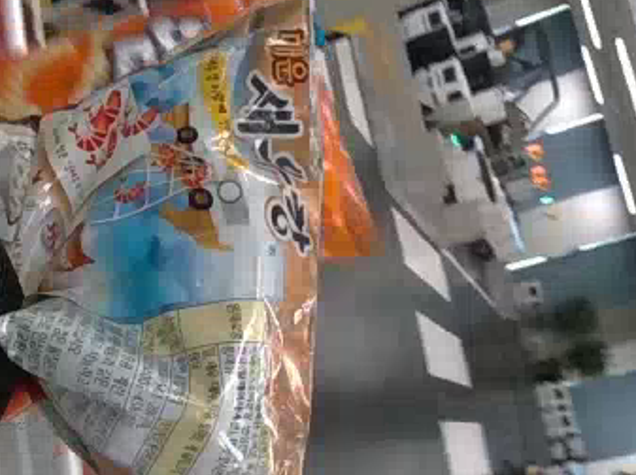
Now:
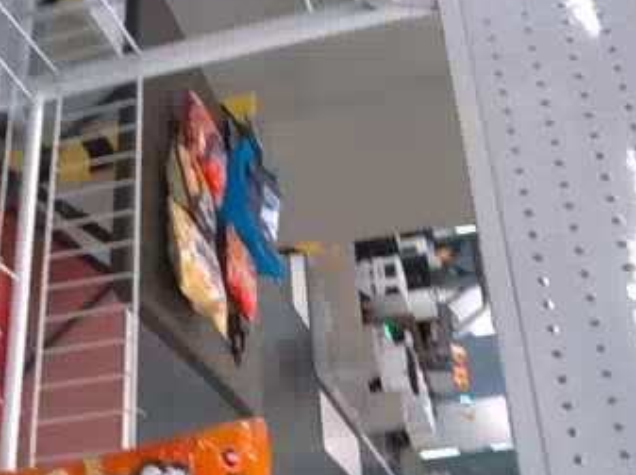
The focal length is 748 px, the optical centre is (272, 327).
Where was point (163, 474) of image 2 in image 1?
[177, 26]
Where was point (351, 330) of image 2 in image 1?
[417, 144]
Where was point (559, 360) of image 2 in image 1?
out of view
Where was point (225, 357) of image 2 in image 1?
hidden
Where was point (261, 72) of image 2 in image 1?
out of view
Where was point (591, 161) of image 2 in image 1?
out of view
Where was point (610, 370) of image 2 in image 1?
out of view
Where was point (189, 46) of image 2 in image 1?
out of view
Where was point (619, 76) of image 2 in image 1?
out of view
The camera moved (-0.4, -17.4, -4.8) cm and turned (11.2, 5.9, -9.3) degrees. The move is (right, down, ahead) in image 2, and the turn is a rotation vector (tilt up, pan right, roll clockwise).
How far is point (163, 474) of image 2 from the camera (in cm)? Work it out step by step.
Match in image 1: (177, 26)
Lens distortion: small
Without the rotation = (177, 26) rotated by (-11.2, -5.9, 9.3) degrees = (142, 165)
Disparity in y = 165 − 474 = -309 px
Pixels from centre = 165 − 327 = -162 px
Depth = (focal length × move down − pixels from centre × move ahead) ÷ disparity = (748 × (-17.4) − (-162) × (-4.8)) ÷ (-309) = (-13015.2 − 777.6) ÷ (-309) = -13792.8 ÷ (-309) = 44.6 cm
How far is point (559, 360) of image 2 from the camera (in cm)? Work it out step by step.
Match in image 1: out of view, so can't triangulate
Depth ≈ 44.0 cm
